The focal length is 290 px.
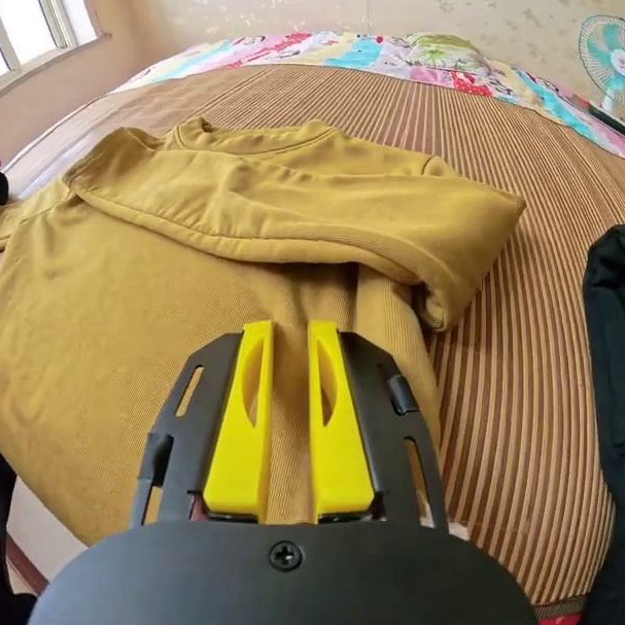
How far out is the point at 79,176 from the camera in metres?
0.26

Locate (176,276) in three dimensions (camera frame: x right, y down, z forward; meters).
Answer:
(-0.100, -0.028, 0.197)

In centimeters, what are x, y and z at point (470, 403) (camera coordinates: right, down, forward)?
(9.6, 5.2, 15.4)

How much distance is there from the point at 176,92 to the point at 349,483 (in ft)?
2.85

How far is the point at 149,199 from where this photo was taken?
235 mm

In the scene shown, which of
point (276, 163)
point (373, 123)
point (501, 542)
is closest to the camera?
point (501, 542)

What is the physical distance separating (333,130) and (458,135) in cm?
20.7

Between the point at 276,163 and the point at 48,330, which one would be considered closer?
the point at 48,330

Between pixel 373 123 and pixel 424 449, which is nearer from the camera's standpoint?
pixel 424 449

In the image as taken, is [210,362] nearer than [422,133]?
Yes

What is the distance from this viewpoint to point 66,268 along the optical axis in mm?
208

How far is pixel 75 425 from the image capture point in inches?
5.34

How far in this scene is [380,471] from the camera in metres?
0.06

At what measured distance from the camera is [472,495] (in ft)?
0.41

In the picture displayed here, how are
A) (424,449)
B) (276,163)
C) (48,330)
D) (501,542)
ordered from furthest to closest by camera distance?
(276,163) > (48,330) > (501,542) > (424,449)

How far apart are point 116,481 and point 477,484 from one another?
204mm

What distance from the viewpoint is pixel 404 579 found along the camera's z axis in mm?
37

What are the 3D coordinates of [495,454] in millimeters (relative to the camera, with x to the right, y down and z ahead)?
(109, 80, 137)

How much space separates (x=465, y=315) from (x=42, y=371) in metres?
0.32

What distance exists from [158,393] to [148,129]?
0.53 metres

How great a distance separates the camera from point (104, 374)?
15.6 centimetres

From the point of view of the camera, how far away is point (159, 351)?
0.17 m

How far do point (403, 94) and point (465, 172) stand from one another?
12.07 inches
